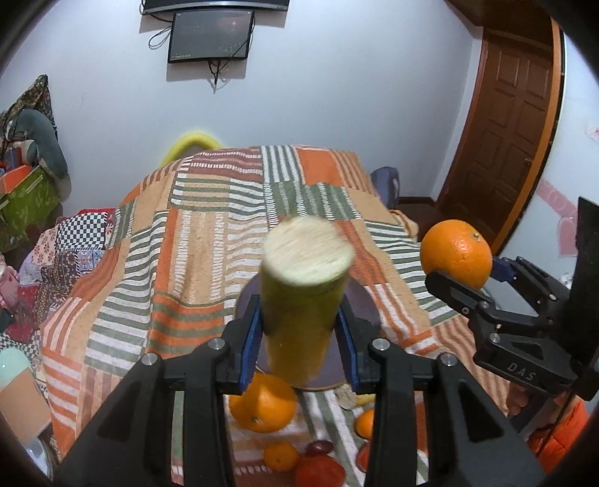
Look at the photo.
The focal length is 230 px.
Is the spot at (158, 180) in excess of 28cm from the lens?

Yes

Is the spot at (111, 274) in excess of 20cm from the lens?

Yes

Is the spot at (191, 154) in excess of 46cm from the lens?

Yes

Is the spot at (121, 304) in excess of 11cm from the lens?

Yes

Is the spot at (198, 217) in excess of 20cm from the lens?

Yes

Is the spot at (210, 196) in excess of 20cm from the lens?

Yes

